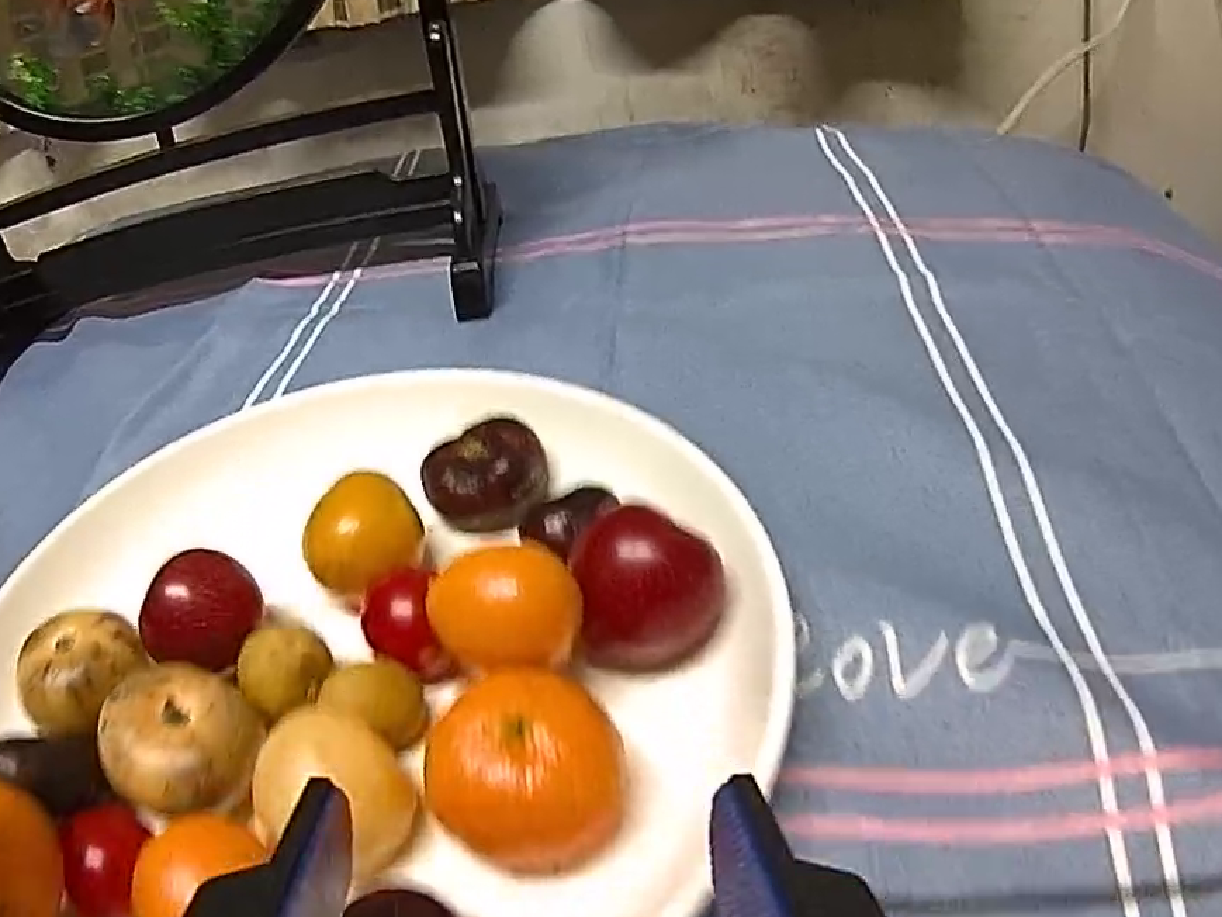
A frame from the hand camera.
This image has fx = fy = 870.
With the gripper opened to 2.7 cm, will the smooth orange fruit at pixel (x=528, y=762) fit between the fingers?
No.
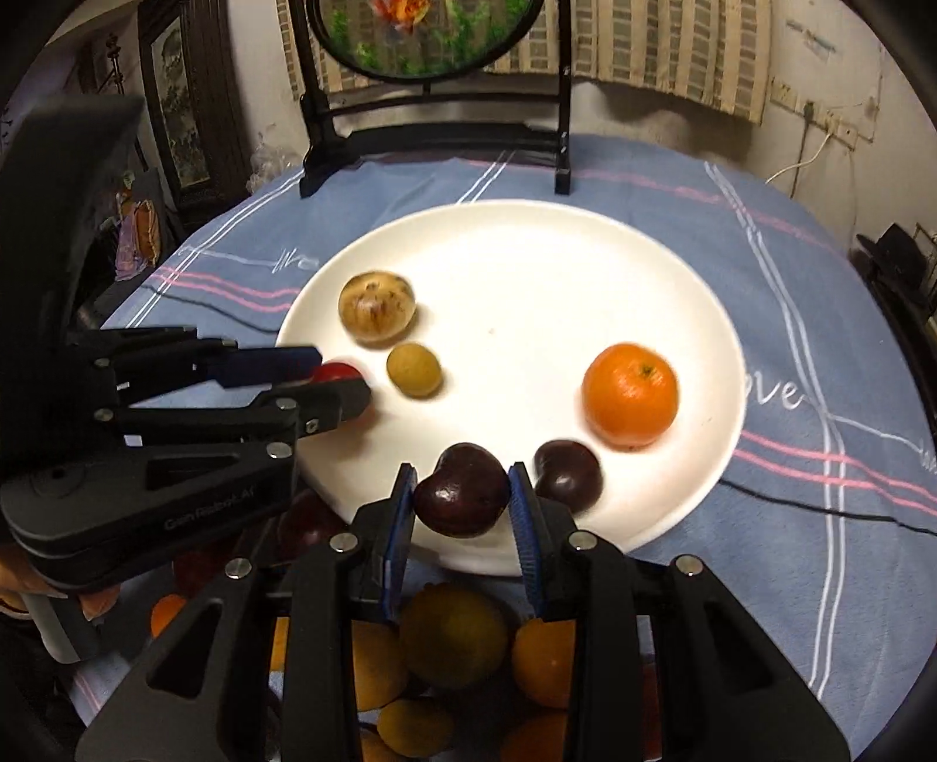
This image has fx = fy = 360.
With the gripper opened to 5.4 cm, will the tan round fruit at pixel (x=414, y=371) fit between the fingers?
Yes.
